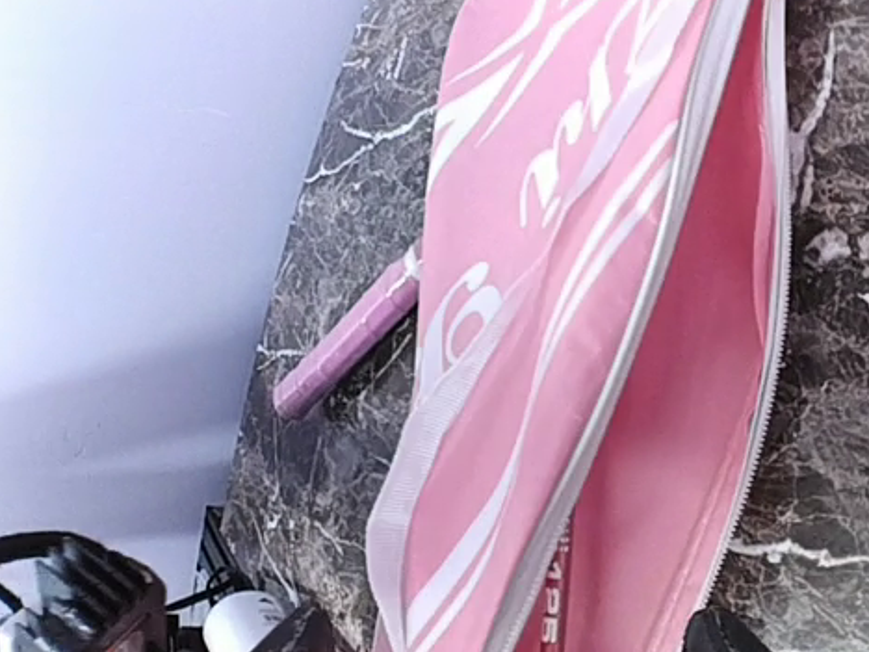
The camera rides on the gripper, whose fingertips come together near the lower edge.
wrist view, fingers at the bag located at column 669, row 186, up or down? Up
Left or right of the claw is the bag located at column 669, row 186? Right
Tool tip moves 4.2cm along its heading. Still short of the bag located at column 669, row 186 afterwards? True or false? True
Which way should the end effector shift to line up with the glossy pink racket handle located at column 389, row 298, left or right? Left
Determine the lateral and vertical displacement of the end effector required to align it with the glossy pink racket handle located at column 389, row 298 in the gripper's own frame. Left 6.7cm / down 5.5cm
